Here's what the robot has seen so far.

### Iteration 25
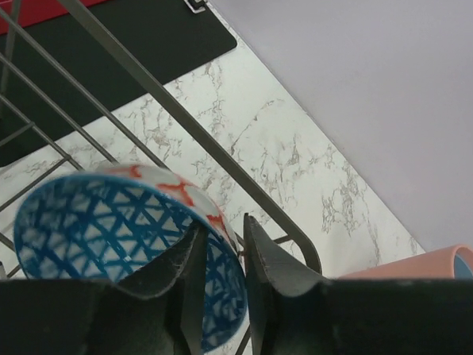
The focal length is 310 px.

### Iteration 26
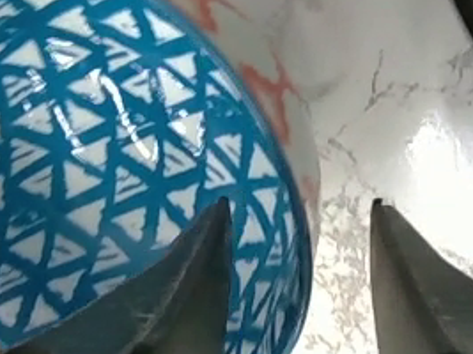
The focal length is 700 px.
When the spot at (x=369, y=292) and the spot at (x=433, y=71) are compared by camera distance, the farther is the spot at (x=369, y=292).
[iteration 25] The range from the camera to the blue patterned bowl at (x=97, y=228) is 0.151 meters.
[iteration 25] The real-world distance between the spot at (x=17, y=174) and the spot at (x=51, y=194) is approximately 0.097 meters.
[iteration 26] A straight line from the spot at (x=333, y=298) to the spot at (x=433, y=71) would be 0.080 meters long.
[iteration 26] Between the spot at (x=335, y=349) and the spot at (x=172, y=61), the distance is 0.103 meters.
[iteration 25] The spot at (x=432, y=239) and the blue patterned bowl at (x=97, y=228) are 0.502 meters apart.
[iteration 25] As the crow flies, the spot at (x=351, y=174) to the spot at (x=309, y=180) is 0.098 meters.
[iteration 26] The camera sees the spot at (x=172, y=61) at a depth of 0.188 meters.
